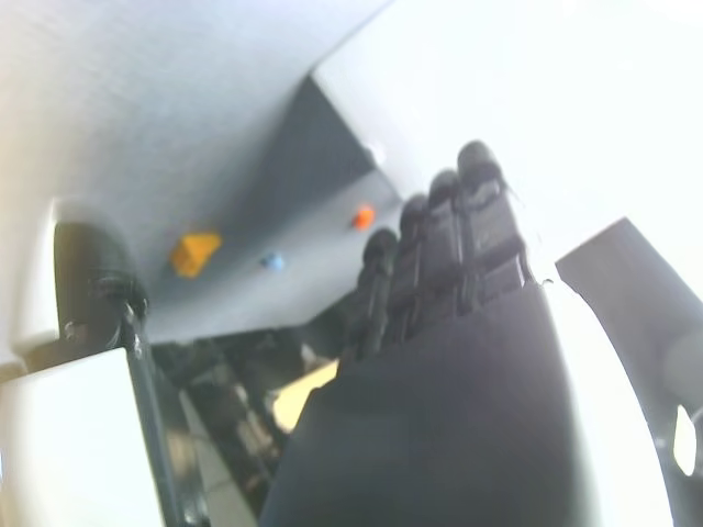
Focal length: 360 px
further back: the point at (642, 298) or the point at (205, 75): the point at (642, 298)
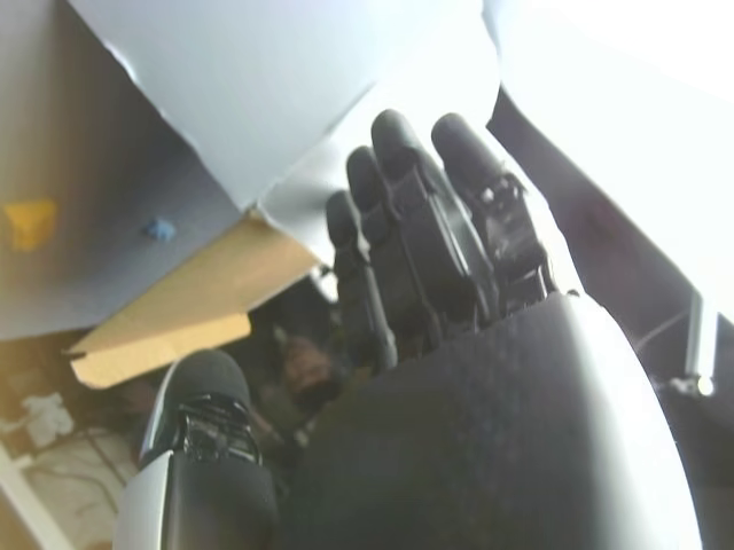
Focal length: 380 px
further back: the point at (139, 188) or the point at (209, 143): the point at (139, 188)
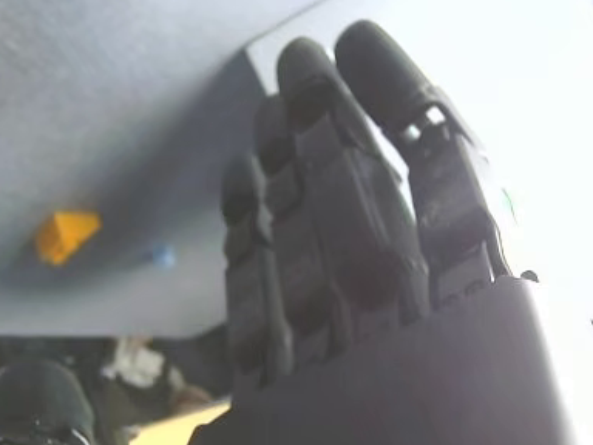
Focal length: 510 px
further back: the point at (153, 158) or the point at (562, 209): the point at (153, 158)
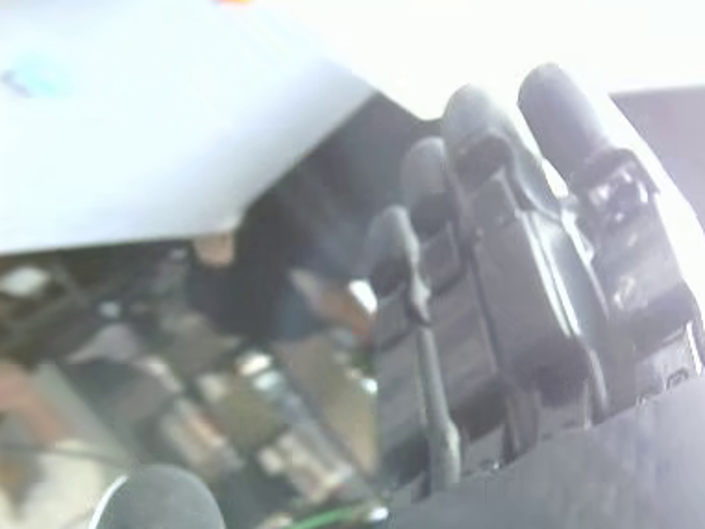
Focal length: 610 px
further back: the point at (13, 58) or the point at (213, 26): the point at (213, 26)
